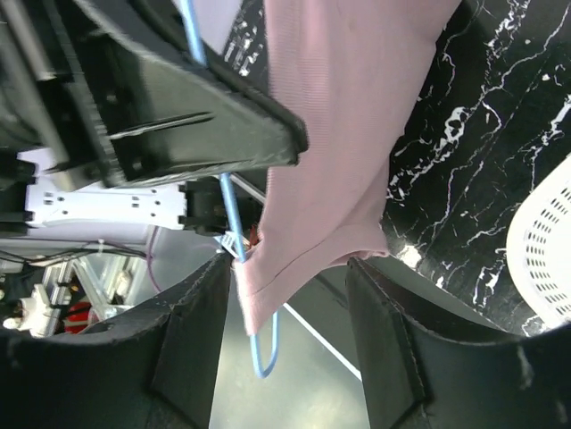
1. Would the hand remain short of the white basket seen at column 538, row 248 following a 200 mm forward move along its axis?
No.
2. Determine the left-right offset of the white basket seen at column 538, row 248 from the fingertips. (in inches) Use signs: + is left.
-8.8
